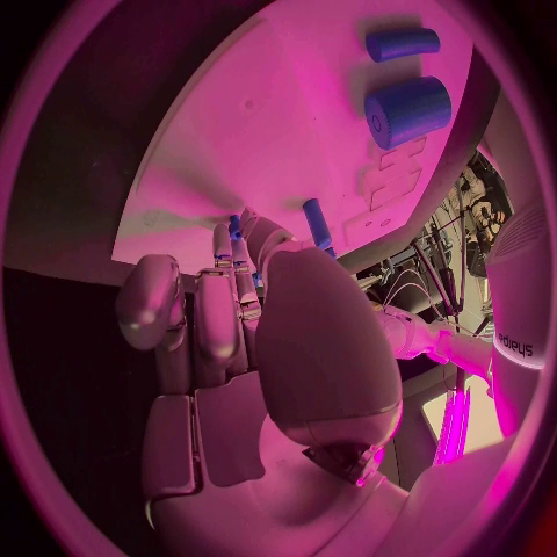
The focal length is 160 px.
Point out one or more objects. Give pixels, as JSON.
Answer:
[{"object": "small blue cylindrical peg", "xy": [237, 226]}]

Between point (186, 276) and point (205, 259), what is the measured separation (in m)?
0.054

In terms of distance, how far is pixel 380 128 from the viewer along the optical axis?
7.0cm

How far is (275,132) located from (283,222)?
9.2 centimetres

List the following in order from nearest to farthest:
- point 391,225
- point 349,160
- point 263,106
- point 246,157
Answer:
1. point 263,106
2. point 246,157
3. point 349,160
4. point 391,225

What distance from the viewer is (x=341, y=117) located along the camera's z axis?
0.081 m

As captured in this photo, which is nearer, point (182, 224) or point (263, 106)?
point (263, 106)

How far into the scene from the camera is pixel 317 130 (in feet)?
0.291

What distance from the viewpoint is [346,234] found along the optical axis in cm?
24.9

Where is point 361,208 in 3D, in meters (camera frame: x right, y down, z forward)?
(0.125, -0.080, 0.195)

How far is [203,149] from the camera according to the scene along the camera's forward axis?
0.078 meters

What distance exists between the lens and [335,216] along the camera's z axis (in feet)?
0.648

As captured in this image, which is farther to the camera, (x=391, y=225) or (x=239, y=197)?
(x=391, y=225)

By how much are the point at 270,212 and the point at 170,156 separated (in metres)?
0.100

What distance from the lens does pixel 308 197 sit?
0.147 meters

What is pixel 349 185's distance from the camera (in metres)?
0.148

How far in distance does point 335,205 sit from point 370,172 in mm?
54

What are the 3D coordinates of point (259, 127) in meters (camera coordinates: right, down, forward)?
(-0.009, -0.073, 0.077)
